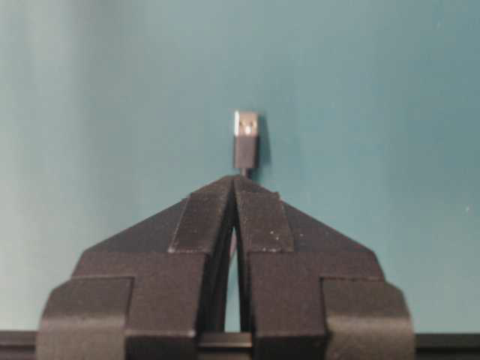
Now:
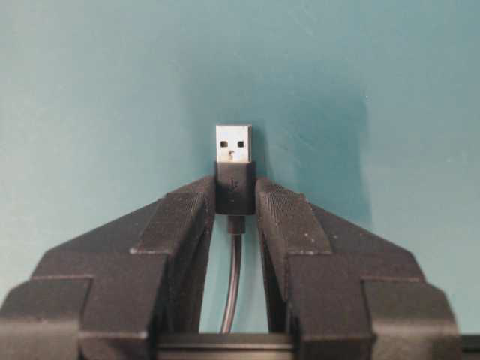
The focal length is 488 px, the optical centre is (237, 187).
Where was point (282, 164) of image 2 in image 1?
[282, 148]
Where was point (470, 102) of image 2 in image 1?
[399, 118]
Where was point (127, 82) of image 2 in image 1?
[191, 89]
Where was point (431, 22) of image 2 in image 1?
[377, 70]
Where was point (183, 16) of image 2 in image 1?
[231, 53]
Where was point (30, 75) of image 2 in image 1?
[128, 79]
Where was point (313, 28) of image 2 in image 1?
[308, 67]
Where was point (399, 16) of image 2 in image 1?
[358, 65]
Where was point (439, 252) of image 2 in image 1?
[380, 213]
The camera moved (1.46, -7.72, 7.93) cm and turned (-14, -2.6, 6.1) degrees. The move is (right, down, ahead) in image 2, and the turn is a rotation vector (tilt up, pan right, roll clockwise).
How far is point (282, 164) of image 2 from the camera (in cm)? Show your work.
Match in image 1: (282, 148)
Lens distortion: small
Corrected for the turn = (282, 148) rotated by (14, 2.6, -6.1) degrees = (296, 17)
Shift in y = 17 - 164 = -147 px
Pixels from centre = 17 - 187 = -170 px
Depth = (focal length * move down - pixels from centre * move ahead) / shift = (488 * (-7.72) - (-170) * 7.93) / (-147) = (-3767.36 - (-1348.1)) / (-147) = -2419.26 / (-147) = 16.5 cm
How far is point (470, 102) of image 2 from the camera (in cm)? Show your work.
Match in image 1: (399, 118)
Lens distortion: small
Corrected for the turn = (399, 118) rotated by (14, 2.6, -6.1) degrees = (421, -33)
Shift in y = -33 - 102 = -135 px
Pixels from centre = -33 - 187 = -220 px
Depth = (focal length * move down - pixels from centre * move ahead) / shift = (488 * (-7.72) - (-220) * 7.93) / (-135) = (-3767.36 - (-1744.6)) / (-135) = -2022.76 / (-135) = 15.0 cm
